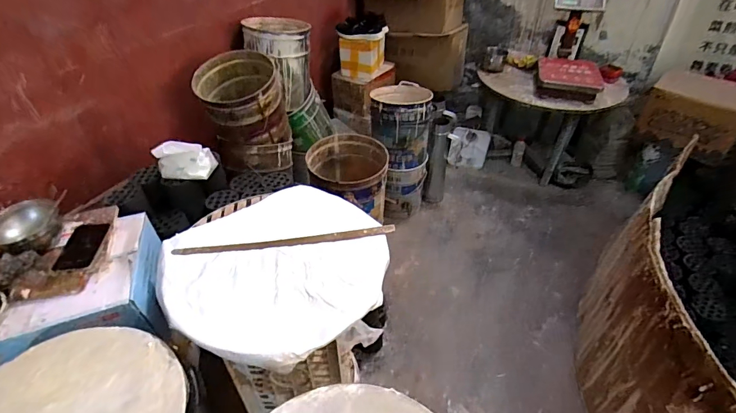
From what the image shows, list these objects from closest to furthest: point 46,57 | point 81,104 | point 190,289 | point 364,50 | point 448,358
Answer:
point 190,289 < point 46,57 < point 81,104 < point 448,358 < point 364,50

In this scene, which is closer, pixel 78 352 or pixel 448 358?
pixel 78 352

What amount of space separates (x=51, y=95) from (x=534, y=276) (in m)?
1.868

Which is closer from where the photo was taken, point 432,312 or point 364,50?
point 432,312

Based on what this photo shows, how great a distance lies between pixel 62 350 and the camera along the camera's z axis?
67.1cm

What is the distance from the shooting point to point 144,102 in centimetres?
133.4

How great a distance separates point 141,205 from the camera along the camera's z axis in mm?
1115

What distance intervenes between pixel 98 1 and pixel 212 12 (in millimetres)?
382

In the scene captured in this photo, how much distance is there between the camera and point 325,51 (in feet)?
6.482

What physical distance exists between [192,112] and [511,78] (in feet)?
4.728

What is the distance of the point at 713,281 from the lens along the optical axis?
1282 mm

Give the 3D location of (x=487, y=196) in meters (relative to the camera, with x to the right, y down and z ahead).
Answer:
(0.623, -0.054, 2.085)

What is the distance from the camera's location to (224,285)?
0.831 meters

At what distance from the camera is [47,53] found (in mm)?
1070

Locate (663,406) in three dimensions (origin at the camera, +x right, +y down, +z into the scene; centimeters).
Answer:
(74.2, 50.3, 100.7)

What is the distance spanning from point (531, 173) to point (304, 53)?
55.25 inches

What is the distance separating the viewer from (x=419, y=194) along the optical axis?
6.735ft

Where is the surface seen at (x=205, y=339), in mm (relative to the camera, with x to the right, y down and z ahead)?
(-293, 240, 726)

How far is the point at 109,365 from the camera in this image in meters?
0.660

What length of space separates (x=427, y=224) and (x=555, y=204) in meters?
0.655

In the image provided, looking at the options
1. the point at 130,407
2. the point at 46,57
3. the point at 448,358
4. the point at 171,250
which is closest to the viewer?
the point at 130,407

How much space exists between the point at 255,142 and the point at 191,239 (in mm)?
610

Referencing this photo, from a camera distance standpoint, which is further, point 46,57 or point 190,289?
point 46,57
